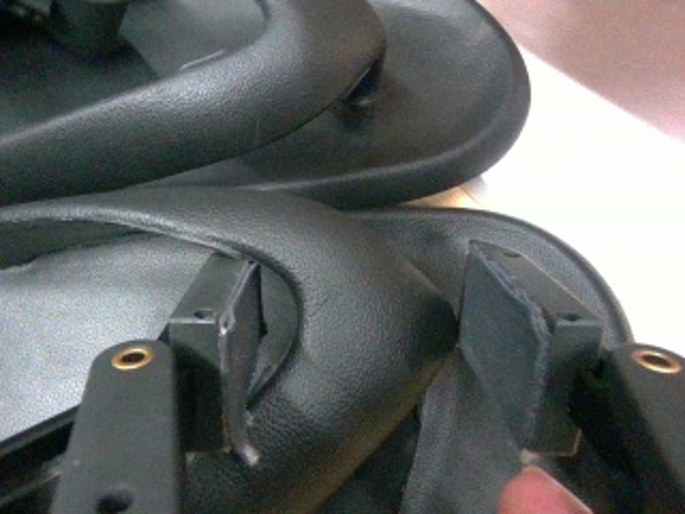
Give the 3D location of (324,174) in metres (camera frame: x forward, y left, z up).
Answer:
(0.139, 0.006, 0.025)

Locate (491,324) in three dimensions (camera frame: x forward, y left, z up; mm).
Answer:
(87, -27, -12)

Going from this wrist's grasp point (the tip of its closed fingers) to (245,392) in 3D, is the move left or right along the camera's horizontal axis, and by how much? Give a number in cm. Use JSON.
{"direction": "left", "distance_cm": 1.8}

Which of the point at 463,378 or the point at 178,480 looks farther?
the point at 463,378

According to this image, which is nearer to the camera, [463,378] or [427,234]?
[463,378]

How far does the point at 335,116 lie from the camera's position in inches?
6.17

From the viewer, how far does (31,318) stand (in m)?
0.114

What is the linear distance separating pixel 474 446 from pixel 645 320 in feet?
0.246

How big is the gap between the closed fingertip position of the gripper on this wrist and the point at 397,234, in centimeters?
2.8

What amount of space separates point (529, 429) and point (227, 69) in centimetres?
8.4

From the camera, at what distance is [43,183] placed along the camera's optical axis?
0.094 metres

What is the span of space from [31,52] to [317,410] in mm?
186

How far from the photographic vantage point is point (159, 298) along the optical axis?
0.355ft

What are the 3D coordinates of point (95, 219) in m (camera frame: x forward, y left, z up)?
(0.088, 0.048, 0.007)

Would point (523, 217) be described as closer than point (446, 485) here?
No

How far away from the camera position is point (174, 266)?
110 mm

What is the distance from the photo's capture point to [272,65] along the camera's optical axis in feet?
0.303

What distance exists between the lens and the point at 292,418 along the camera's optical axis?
0.072 metres

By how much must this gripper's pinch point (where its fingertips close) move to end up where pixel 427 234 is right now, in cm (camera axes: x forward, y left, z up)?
(1.9, -2.1, 1.3)

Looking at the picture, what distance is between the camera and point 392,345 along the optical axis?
80 mm

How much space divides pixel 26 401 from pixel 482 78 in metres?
0.164

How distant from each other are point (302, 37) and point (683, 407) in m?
0.088

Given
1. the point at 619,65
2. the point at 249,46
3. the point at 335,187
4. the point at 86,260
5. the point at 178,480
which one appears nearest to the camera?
the point at 178,480

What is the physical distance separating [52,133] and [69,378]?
5.6 cm

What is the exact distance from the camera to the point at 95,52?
0.557 ft

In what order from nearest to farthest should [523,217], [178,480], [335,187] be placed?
1. [178,480]
2. [335,187]
3. [523,217]

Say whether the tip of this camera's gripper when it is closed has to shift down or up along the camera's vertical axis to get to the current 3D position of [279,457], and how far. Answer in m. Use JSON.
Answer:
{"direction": "down", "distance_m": 0.024}
